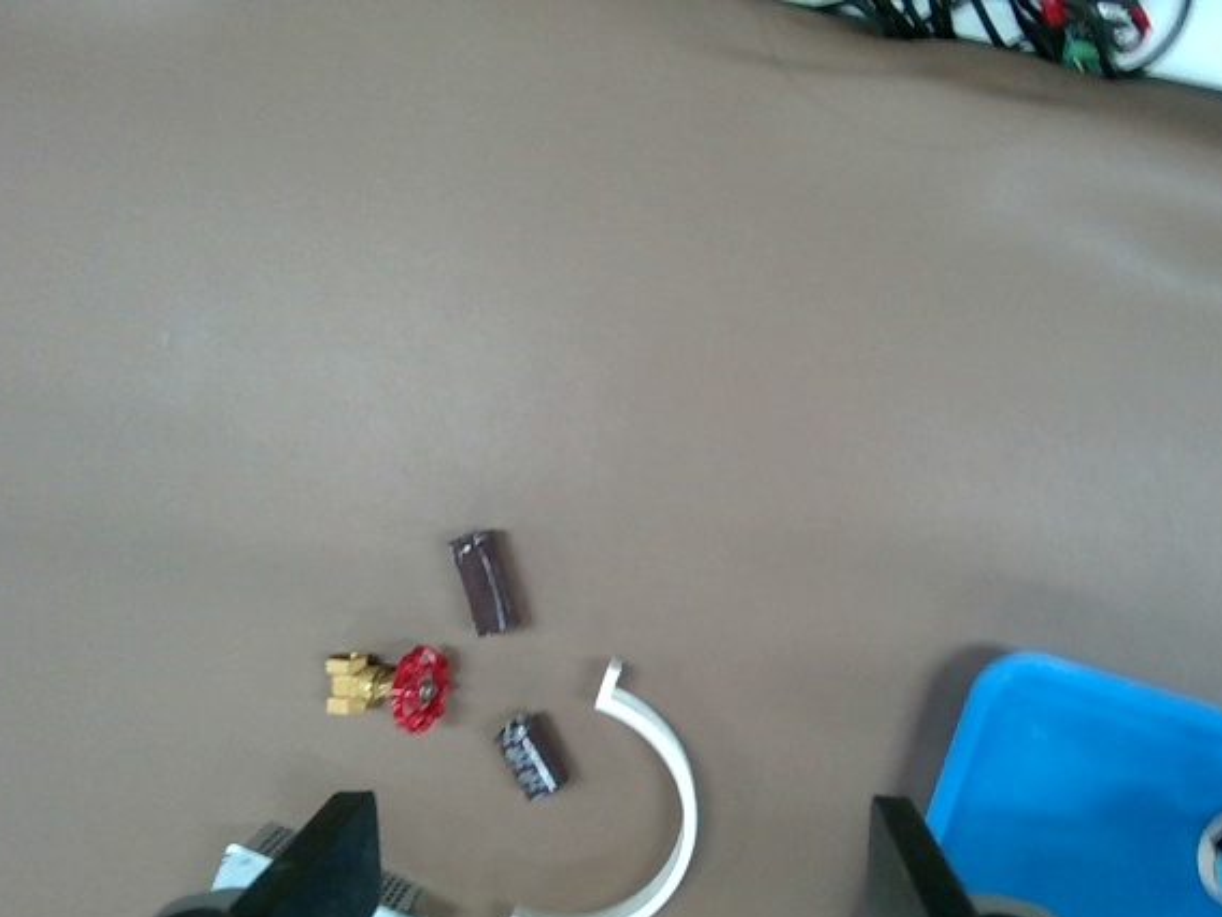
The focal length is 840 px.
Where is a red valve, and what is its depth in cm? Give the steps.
Position in the image: (422, 672)
Edge pixels: (411, 733), (428, 646)
Size in the image = √((428 − 411)² + (733 − 646)²) = 89 px
Actual size ≈ 5.2 cm
Distance from the camera = focal length × actual size ÷ size in the image = 840 × 5.2 ÷ 89 = 49.1 cm
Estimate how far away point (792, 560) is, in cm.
52.6
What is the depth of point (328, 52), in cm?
50.5
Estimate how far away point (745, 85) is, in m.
0.506
